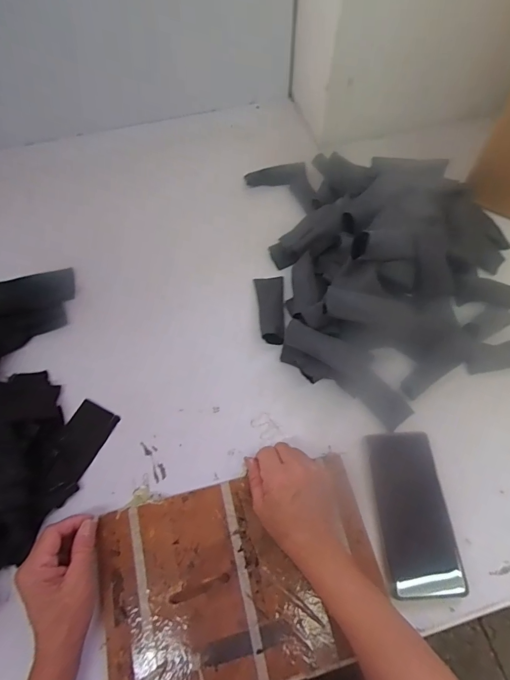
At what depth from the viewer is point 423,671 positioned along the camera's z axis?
30.7cm

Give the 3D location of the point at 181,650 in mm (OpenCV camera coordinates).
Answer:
(-70, 294, 366)

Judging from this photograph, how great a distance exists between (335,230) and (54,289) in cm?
43.0

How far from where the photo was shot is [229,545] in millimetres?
406

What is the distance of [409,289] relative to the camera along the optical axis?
0.498 metres

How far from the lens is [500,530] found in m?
0.421

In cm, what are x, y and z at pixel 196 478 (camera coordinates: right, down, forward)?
(-6.9, 16.2, 45.3)

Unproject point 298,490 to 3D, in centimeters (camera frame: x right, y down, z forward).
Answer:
(4.3, 14.8, 38.0)

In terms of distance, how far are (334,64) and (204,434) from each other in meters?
0.598

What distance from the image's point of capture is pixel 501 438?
47.2 centimetres

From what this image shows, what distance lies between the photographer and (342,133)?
2.245 feet

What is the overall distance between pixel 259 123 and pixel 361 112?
0.869ft

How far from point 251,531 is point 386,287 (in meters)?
0.330

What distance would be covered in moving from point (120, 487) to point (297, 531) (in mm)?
212

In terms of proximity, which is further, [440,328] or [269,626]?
[440,328]

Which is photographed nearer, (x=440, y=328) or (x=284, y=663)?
(x=284, y=663)

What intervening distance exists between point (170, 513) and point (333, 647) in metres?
0.205

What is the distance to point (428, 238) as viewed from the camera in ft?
1.567

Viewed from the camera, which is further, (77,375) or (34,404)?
(77,375)

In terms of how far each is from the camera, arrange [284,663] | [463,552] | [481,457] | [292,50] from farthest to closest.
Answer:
[292,50] → [481,457] → [463,552] → [284,663]

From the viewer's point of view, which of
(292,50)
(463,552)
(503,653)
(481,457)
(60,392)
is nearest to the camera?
(463,552)

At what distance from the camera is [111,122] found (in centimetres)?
106.3

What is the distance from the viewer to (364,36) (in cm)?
58.7
